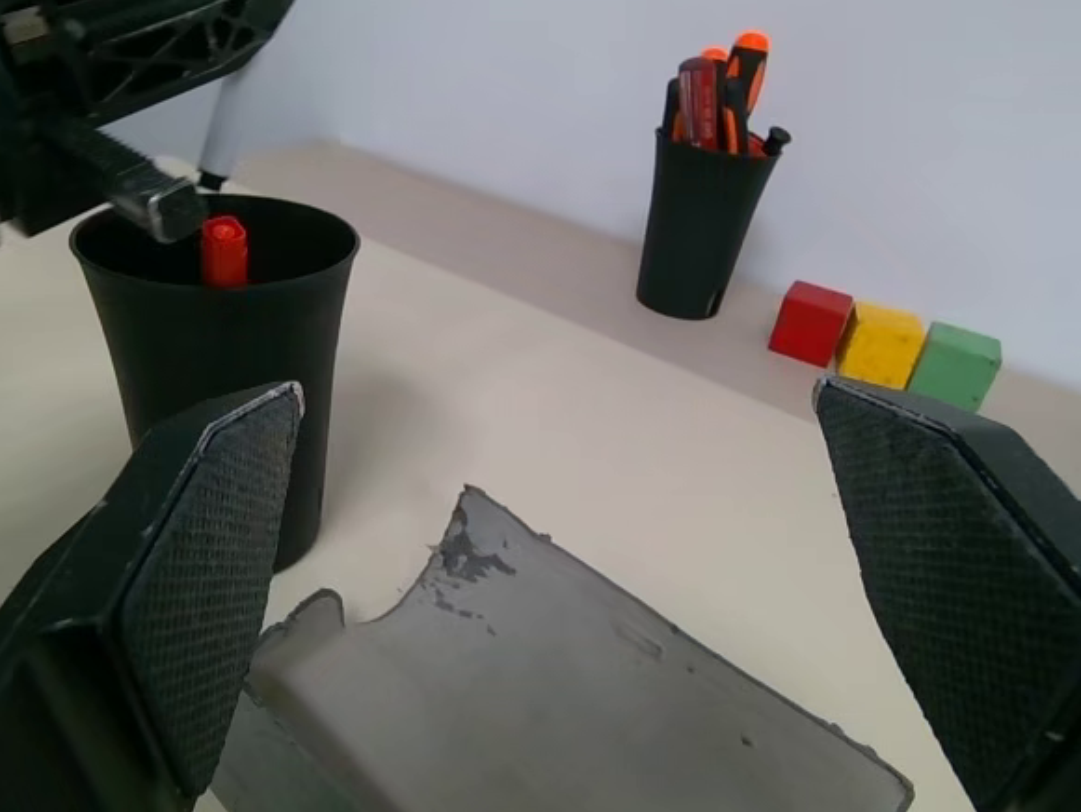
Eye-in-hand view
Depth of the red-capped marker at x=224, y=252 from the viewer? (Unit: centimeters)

The red-capped marker at x=224, y=252 sits about 16.8 centimeters away.

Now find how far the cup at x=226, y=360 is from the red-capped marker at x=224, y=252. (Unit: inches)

Best guess: 1.5 inches.

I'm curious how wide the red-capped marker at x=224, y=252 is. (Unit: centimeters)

Maybe 1.1 centimeters.

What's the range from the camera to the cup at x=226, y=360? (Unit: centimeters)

It's about 19.4 centimeters away.

